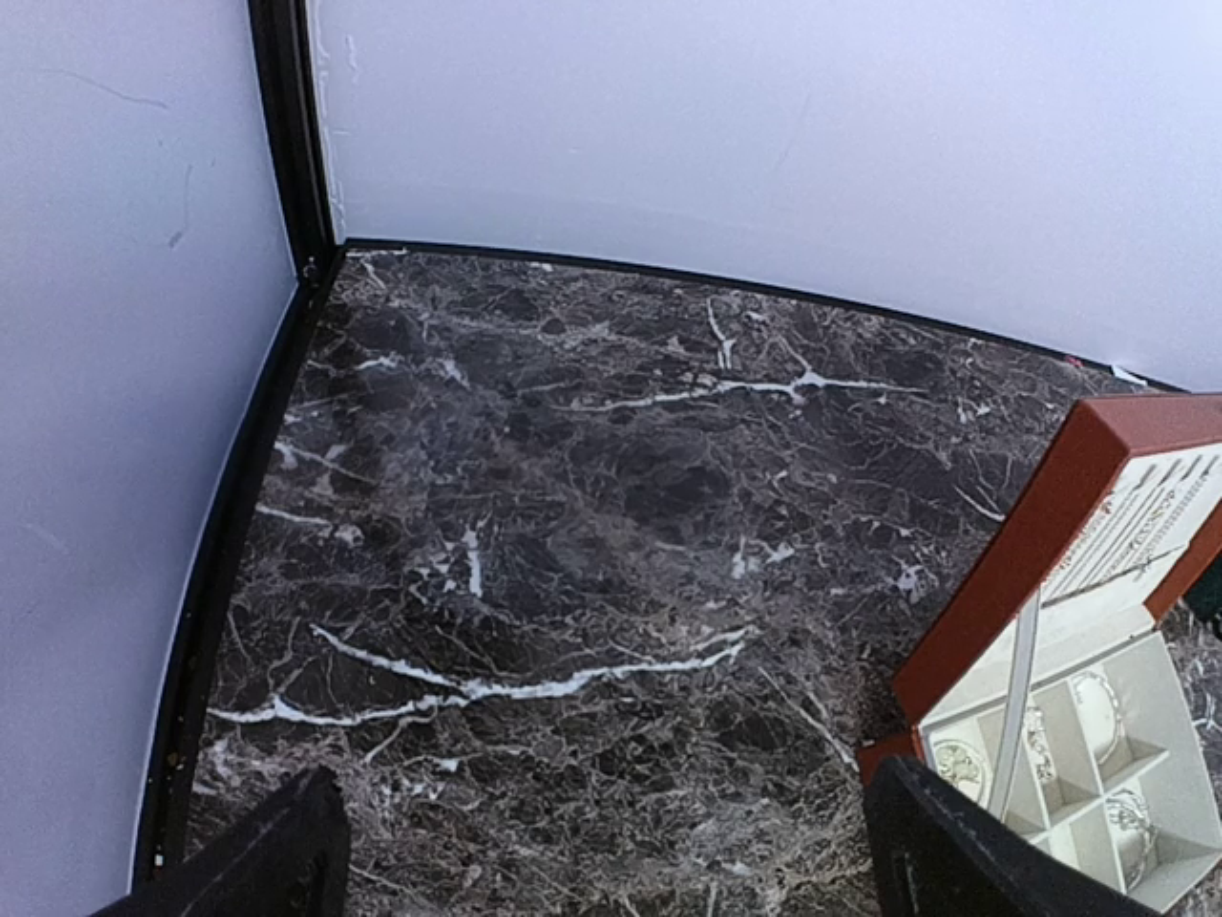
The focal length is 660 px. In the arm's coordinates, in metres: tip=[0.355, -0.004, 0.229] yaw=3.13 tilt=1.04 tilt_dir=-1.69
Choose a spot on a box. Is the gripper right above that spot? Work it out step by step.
Box: at (1075, 725)
Going straight down, the gripper lands at: (527, 843)
Error right in the image ≈ 0.318 m
Error up in the image ≈ 0.031 m
Image right, in the arm's axes = (cos(yaw), sin(yaw)) = (cos(3.13), sin(3.13)) = (-1.000, 0.012)
Image up, in the arm's axes = (-sin(yaw), cos(yaw)) = (-0.012, -1.000)
Move = error right * image right + error up * image up = 0.318 * (-1.000, 0.012) + 0.031 * (-0.012, -1.000) = (-0.318, -0.027) m
Goal = tip + move = (0.355, -0.004) + (-0.318, -0.027) = (0.037, -0.031) m
Length of the move = sqrt((-0.318)^2 + (-0.027)^2) = 0.319 m
Lined up (within 0.02 m)? 0.319 >= 0.02, so no
